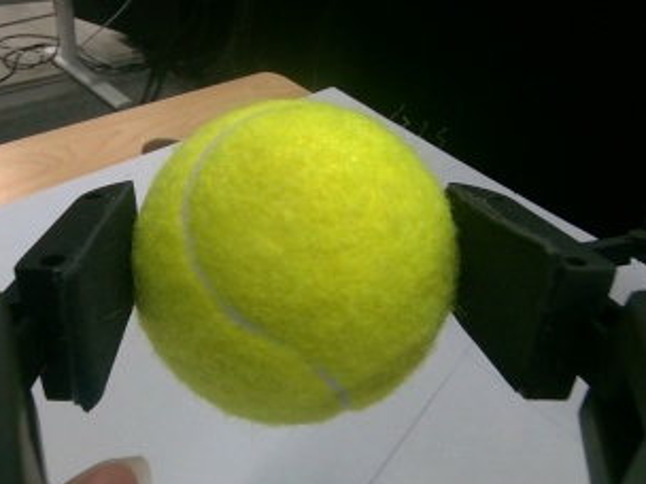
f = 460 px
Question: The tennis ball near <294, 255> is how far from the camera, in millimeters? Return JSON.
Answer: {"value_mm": 84}

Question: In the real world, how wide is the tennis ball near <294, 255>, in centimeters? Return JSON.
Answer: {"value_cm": 6.9}

